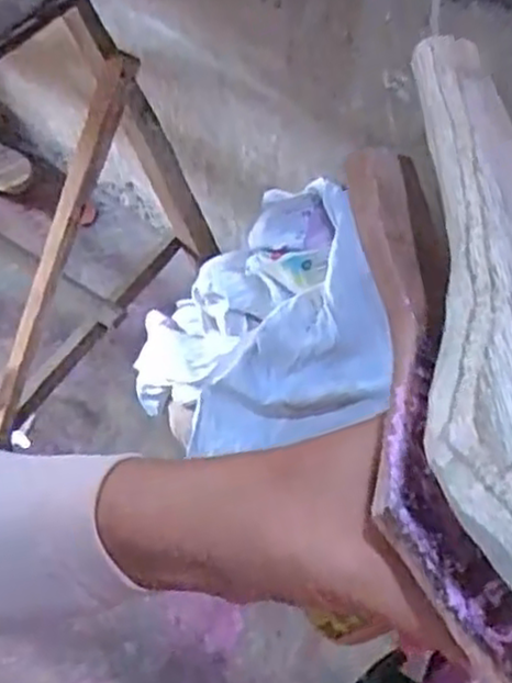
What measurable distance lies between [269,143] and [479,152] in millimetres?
1061

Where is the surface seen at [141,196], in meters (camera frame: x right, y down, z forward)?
(-0.229, -0.289, 1.586)

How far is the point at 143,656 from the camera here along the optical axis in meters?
1.252

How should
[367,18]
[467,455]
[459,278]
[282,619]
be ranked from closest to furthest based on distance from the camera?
[467,455] → [459,278] → [367,18] → [282,619]

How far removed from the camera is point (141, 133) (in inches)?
42.69

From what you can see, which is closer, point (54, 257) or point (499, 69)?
point (499, 69)

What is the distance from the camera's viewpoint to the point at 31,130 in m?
1.663

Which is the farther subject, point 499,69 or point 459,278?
point 499,69

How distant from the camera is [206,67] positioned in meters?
1.186

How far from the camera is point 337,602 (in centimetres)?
21.9

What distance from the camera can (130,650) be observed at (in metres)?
1.264

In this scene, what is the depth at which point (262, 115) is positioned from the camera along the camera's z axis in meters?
1.222

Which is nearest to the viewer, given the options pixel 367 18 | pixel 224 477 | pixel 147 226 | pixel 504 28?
pixel 224 477

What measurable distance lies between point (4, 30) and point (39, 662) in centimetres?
106.0

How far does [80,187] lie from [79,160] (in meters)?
0.036

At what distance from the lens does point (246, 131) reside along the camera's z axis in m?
1.264

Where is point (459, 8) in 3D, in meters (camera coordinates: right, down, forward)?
(0.214, -0.348, 0.839)

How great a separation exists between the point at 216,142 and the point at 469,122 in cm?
110.8

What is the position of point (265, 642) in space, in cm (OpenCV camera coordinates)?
(1.5, 48.1, 122.6)

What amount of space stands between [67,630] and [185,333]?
54.5 centimetres

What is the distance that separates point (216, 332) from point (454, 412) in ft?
3.261

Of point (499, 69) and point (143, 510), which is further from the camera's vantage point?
point (499, 69)

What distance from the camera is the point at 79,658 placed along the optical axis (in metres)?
1.263
